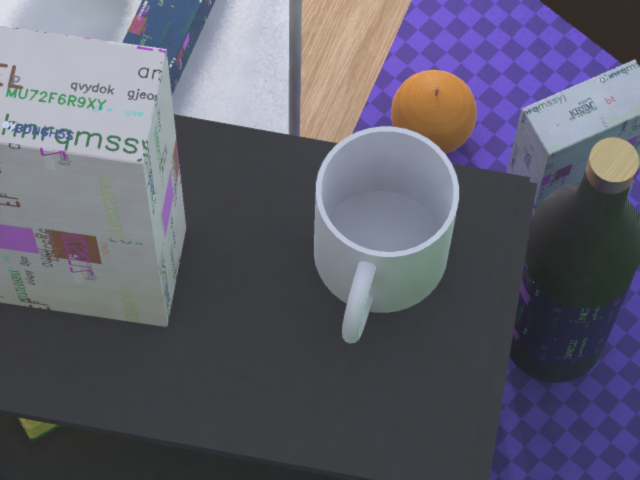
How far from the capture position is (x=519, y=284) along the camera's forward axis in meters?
1.197

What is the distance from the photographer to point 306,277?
1.197 metres

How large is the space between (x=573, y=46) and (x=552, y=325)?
0.301 metres

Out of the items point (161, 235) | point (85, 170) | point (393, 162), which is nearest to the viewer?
point (85, 170)

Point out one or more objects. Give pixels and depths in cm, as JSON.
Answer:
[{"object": "mug", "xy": [383, 213], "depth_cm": 121.0}]

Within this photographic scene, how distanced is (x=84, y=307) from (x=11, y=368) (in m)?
0.055

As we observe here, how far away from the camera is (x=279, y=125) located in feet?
5.126

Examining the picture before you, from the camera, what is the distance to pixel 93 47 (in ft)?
3.292

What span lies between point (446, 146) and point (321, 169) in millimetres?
407

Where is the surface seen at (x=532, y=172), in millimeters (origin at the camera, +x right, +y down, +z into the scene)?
(149, -47, 1421)

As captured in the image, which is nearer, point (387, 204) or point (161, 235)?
point (161, 235)

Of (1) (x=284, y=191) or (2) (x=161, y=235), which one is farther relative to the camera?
(1) (x=284, y=191)

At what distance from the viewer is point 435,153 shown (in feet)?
3.740

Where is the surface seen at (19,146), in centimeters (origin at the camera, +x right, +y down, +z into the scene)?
(-14.5, -4.5, 98.2)

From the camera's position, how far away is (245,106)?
1.568 meters

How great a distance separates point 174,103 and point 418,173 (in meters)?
0.430

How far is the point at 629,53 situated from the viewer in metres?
2.177

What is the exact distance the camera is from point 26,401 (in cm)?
116.4
